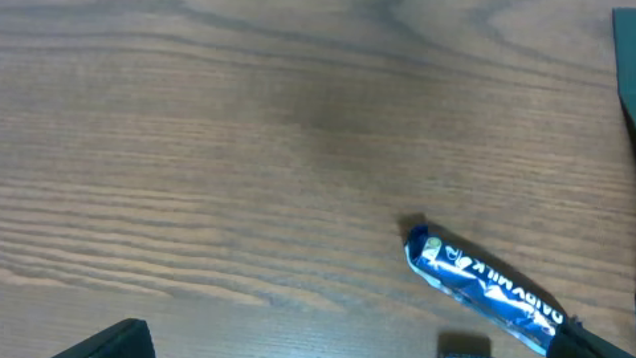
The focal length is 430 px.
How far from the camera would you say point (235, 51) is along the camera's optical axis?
0.374m

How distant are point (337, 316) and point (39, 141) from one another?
0.284m

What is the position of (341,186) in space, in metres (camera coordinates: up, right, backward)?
(-0.006, 0.019, -0.343)

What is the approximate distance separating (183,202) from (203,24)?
0.155m

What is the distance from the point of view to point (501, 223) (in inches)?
12.87

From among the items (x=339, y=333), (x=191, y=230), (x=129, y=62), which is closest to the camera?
(x=339, y=333)

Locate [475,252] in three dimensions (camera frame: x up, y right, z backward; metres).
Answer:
(-0.057, 0.122, -0.324)

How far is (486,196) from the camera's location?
332mm

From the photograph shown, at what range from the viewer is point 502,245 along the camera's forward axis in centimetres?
32.3

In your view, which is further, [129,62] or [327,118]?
[129,62]

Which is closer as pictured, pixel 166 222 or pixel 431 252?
pixel 431 252

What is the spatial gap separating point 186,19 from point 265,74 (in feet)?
0.290

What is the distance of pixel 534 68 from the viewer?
0.350 metres

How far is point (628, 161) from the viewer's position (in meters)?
0.328

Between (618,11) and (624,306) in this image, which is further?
(618,11)

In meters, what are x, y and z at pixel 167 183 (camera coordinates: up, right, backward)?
(-0.004, -0.120, -0.354)

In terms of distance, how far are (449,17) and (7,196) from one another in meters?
0.396

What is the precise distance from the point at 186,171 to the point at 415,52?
21.4 centimetres

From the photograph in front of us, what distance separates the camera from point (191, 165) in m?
0.356

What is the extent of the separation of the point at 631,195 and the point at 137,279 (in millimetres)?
395

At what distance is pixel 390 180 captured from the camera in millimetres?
341

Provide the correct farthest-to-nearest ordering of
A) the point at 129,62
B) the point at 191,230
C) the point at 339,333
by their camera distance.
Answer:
the point at 129,62 → the point at 191,230 → the point at 339,333

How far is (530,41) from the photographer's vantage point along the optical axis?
35.5cm
